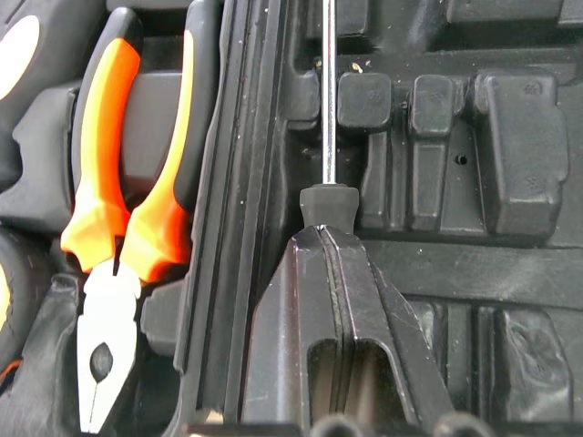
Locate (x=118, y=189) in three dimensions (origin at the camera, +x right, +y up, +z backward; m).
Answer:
(-0.061, 0.010, -0.128)

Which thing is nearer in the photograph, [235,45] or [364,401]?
[364,401]

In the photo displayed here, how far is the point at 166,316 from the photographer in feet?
0.36

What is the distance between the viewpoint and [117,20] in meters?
0.14

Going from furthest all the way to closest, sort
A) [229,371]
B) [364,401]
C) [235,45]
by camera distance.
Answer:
[235,45] > [229,371] > [364,401]

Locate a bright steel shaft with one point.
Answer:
(327, 92)

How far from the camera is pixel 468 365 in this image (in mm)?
105

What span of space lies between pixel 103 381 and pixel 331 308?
0.287 ft

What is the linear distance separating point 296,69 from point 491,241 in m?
0.08

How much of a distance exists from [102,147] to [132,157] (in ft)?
0.03

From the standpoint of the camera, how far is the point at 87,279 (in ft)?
0.41

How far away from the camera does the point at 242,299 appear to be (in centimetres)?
10.4

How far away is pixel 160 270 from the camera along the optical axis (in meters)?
0.12

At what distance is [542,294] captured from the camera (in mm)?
110

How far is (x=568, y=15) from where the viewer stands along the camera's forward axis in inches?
4.62

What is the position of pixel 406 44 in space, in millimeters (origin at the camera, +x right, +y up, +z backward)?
(42, 64, -131)

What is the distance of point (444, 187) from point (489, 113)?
26 mm

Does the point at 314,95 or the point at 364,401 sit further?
the point at 314,95
